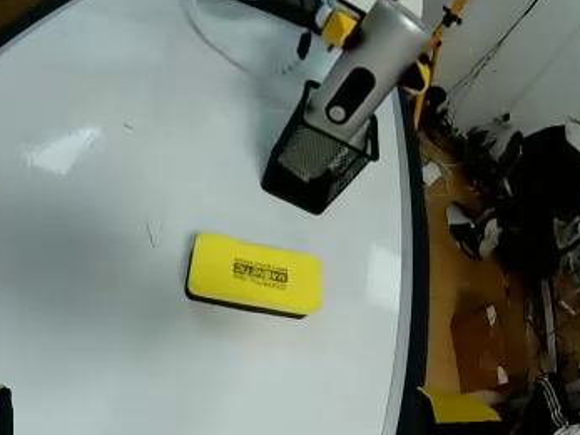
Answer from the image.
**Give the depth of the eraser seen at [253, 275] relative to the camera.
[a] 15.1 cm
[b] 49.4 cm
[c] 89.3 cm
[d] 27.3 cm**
[d] 27.3 cm

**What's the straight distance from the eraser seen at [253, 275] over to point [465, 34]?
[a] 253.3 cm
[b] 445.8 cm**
[a] 253.3 cm

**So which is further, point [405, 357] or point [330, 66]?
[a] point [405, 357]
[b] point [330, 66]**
[b] point [330, 66]

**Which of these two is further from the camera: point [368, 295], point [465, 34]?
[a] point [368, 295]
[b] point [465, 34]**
[b] point [465, 34]

